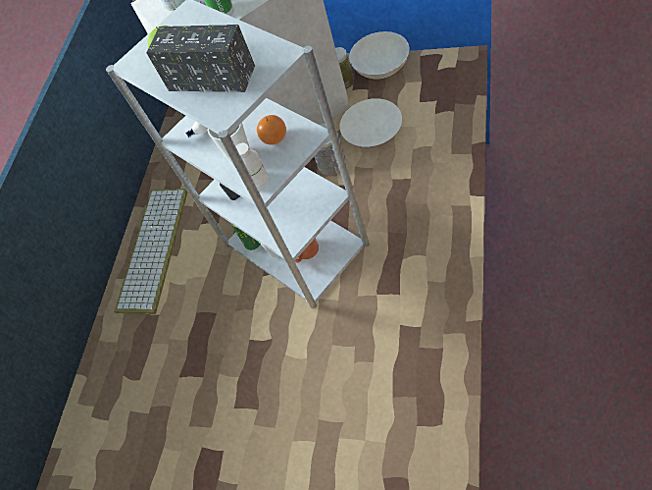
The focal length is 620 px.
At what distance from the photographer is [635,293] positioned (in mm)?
2394

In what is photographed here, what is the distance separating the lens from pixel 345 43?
2477 millimetres

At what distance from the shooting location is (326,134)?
4.433 ft

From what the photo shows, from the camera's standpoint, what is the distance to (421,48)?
245.0cm

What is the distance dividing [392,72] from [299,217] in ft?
2.353

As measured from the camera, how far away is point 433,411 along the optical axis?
1.478 m

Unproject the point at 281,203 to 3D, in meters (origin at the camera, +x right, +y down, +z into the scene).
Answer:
(-0.112, -0.104, 1.574)

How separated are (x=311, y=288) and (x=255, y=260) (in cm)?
19.6

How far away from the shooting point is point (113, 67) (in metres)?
1.256

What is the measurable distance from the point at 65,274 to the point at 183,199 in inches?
16.65

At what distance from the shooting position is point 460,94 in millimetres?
1956

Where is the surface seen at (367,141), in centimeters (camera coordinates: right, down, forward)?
(12.6, -31.6, 192.5)

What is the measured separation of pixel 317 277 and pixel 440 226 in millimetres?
367

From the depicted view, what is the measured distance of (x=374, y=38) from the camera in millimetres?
2099

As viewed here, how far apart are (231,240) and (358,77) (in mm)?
714

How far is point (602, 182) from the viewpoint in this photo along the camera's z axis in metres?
2.663

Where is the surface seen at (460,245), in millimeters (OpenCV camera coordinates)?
(359, 0, 1689)

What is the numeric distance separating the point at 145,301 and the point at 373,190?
73.7 cm
